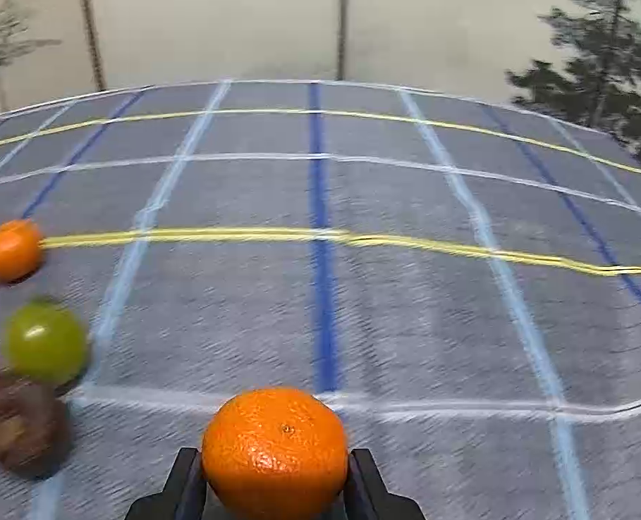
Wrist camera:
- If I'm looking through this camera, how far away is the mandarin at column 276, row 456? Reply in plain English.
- Roughly 9.2cm from the viewpoint.
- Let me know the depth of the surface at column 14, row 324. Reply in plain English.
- Approximately 14.0cm.
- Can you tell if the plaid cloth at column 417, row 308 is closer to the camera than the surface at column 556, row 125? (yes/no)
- yes
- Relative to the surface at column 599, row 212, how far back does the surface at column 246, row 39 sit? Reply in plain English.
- The surface at column 246, row 39 sits 44.8cm further back.
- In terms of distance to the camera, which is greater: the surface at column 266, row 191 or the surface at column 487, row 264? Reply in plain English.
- The surface at column 266, row 191 is the farther one.
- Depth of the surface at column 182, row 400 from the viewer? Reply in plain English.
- Close to 15.5cm.
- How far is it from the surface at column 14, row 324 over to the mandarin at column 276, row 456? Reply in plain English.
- They're about 12.4cm apart.
